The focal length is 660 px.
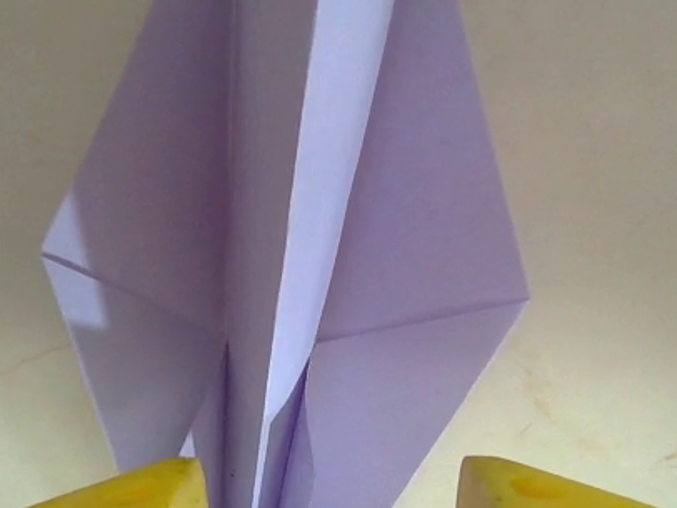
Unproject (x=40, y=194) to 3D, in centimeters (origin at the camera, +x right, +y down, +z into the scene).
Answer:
(-7.3, -1.5, 15.7)

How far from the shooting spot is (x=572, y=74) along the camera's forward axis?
0.562ft

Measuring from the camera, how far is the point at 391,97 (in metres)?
0.17

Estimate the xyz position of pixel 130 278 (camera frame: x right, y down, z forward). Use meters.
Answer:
(-0.043, 0.005, 0.133)

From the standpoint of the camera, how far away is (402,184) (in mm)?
166

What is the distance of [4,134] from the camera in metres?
0.16

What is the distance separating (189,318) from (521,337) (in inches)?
3.40

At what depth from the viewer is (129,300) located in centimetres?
13.3

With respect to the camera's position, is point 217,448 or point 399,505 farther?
point 399,505

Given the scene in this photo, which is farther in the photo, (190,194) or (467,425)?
(467,425)

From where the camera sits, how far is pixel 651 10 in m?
0.17

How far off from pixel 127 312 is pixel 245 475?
0.04 m

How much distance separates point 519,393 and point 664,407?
4.0cm

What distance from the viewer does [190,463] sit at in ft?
0.29

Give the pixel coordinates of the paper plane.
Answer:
[287, 232]

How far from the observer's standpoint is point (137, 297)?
13.3cm
